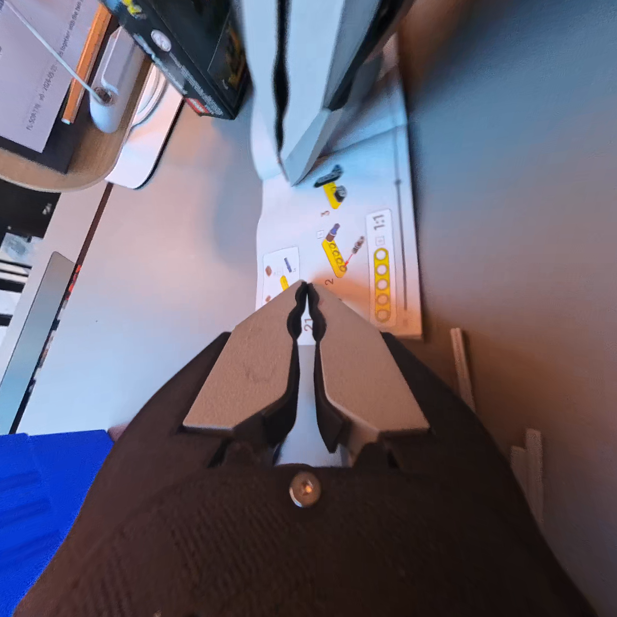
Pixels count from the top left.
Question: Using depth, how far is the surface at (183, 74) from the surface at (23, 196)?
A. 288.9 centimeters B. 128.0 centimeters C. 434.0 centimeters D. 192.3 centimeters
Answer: D. 192.3 centimeters

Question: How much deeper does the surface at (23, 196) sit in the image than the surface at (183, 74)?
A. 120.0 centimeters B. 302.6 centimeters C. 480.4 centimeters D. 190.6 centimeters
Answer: A. 120.0 centimeters

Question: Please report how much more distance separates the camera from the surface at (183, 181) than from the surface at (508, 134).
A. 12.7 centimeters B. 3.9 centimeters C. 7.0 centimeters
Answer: A. 12.7 centimeters

